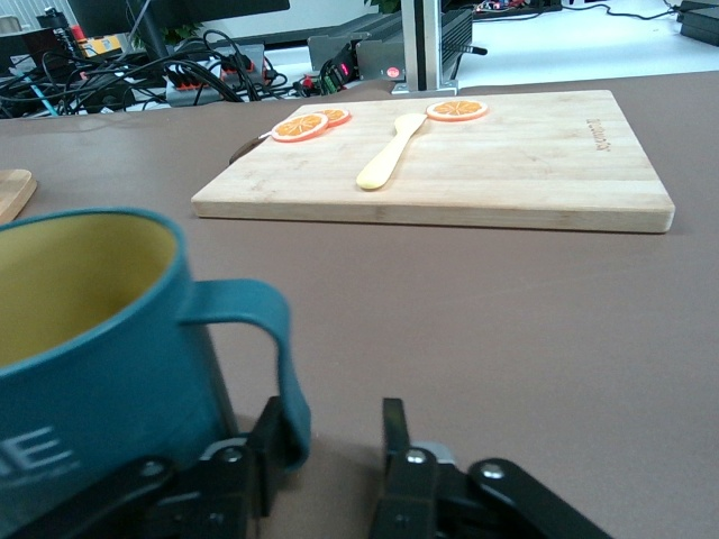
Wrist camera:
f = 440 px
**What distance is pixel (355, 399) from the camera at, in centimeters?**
18.9 cm

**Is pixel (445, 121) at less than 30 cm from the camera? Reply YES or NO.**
NO

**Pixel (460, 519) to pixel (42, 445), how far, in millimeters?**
95 mm

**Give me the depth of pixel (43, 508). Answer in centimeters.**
9.9 cm

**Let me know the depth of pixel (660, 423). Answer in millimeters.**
162 mm

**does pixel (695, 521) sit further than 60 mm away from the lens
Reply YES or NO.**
YES

